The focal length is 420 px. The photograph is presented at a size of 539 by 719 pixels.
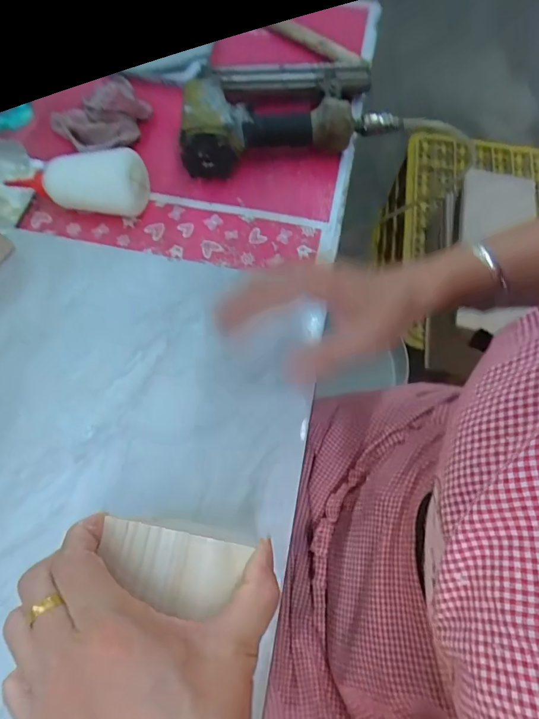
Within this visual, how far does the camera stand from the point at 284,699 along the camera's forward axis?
380 millimetres

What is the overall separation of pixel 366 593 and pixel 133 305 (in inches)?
13.23

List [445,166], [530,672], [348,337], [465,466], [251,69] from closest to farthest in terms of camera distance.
[530,672], [465,466], [348,337], [251,69], [445,166]

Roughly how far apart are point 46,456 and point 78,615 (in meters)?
0.205

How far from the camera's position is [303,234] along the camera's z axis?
0.471 meters

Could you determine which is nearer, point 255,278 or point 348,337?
point 348,337

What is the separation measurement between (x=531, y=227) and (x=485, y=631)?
28.4 cm

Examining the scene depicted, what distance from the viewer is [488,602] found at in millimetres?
179

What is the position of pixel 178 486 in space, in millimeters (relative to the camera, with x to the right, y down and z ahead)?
(-76, 107, 355)

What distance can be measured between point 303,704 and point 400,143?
1054 millimetres

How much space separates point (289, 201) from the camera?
1.718ft

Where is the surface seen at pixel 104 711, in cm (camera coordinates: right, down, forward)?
(-6.6, 14.0, 16.8)

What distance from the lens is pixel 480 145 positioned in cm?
104.8

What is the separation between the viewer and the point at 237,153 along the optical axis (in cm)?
48.0

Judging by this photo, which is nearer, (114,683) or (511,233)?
(114,683)

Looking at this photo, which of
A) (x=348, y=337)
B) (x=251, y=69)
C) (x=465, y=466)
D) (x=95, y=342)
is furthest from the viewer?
(x=251, y=69)

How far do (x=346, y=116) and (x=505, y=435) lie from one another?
42.8 cm

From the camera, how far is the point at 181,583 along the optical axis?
23.1 centimetres

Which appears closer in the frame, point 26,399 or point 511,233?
point 511,233

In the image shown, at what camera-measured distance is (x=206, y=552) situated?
236 millimetres

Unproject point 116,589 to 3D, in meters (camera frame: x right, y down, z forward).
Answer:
(-0.072, 0.108, 0.199)

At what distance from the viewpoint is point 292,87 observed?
0.523 metres

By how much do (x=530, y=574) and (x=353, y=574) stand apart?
229 millimetres
